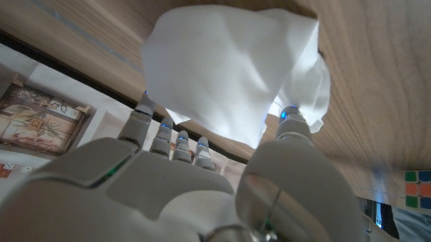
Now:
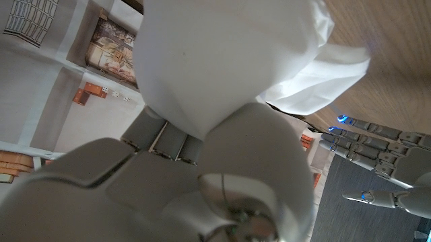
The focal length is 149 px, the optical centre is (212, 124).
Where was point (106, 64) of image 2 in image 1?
[15, 134]
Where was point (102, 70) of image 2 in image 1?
[6, 143]
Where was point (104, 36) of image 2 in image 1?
[16, 104]
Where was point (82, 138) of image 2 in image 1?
out of view
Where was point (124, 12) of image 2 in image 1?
[50, 77]
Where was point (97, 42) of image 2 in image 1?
[3, 111]
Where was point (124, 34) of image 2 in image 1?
[48, 100]
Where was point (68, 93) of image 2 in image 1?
out of view
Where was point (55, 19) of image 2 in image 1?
out of view
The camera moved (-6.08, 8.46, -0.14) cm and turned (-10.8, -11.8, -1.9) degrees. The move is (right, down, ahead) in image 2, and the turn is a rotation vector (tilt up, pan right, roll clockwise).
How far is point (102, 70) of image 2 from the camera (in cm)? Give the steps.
Same point in image 1: (6, 143)
Lens distortion: small, but non-square pixels can throw off triangulation
Estimated depth ≈ 37.6 cm
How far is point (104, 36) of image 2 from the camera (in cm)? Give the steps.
Same point in image 1: (16, 104)
Lens distortion: small, but non-square pixels can throw off triangulation
Estimated depth ≈ 36.2 cm
